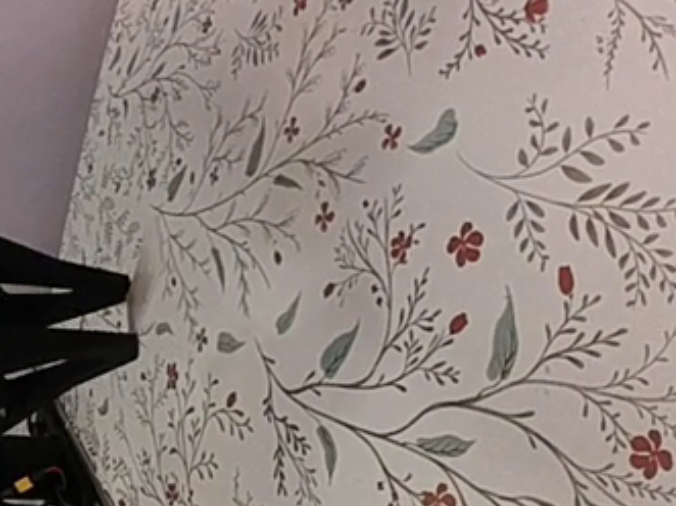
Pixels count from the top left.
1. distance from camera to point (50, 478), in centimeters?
Close to 55.9 cm.
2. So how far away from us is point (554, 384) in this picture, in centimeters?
That's 21.6 cm.
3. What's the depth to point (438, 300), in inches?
The camera is 10.4 in from point (438, 300).
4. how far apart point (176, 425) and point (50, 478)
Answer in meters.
0.219 m or so.
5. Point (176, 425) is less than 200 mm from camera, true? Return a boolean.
False
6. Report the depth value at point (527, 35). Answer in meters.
I'd estimate 0.246 m.
